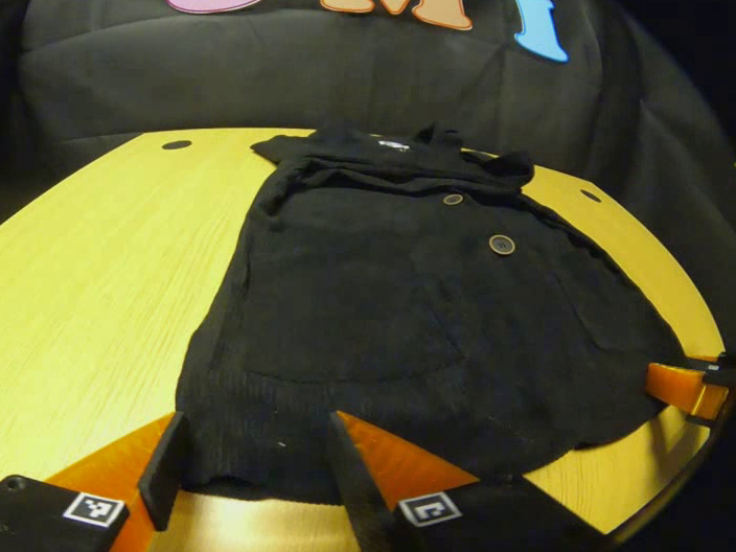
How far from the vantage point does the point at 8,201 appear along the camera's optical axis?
1.320 feet

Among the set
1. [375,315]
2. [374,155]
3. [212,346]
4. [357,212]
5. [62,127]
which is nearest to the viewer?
[212,346]

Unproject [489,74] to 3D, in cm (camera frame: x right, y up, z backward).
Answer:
(29.1, 44.3, -52.2)

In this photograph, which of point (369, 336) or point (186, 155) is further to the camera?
point (186, 155)

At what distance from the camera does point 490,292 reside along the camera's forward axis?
0.210 metres

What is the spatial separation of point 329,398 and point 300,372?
2.1 cm

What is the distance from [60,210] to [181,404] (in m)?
0.322

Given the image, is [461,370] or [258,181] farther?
[258,181]

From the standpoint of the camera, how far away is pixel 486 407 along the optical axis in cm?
14.2

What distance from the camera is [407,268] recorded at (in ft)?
0.739

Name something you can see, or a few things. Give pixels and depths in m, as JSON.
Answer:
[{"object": "black buttoned garment", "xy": [428, 320], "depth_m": 0.187}, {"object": "wooden table", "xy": [62, 299], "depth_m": 0.151}]

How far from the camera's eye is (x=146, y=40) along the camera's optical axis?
397mm

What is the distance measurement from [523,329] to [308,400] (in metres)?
0.133

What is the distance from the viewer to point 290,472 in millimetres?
109

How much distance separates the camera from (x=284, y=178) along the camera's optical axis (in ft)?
0.952

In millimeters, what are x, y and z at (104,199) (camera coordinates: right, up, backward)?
(-285, 104, -272)

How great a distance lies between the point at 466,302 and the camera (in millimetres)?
203

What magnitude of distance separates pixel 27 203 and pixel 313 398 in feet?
3.056
